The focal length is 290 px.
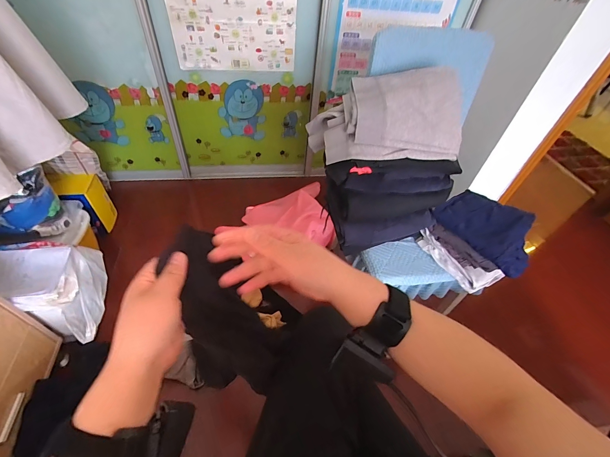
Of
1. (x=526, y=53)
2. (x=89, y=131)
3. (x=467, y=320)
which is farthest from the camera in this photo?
(x=467, y=320)

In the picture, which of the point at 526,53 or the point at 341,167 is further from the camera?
the point at 526,53

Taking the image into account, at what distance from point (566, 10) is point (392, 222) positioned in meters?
0.788

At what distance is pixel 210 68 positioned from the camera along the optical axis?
4.305 feet

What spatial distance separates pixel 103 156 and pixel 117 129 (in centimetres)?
19.1

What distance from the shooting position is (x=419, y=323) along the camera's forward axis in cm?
30.5

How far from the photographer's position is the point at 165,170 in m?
1.678

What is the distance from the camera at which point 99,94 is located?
51.07 inches

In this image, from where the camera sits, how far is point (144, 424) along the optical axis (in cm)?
25.2

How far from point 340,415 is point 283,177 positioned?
158.0 cm

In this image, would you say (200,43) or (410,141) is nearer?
(410,141)

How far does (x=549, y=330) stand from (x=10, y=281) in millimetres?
2214

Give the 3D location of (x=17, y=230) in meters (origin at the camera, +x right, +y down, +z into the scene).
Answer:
(-1.032, 0.007, 1.042)

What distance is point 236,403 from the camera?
3.334ft

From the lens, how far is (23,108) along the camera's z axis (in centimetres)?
65.7

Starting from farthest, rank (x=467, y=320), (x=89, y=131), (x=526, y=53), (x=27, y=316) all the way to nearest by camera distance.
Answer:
(x=467, y=320)
(x=89, y=131)
(x=526, y=53)
(x=27, y=316)

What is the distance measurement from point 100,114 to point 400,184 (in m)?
1.423

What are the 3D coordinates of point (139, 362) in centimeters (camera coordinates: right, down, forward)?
(-14.2, 11.5, 24.9)

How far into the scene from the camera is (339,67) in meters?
1.347

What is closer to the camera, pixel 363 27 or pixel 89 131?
pixel 363 27

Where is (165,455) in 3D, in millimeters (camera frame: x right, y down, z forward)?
(-129, 211, 269)

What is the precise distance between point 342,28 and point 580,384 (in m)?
1.964

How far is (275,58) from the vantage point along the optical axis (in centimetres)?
130.8
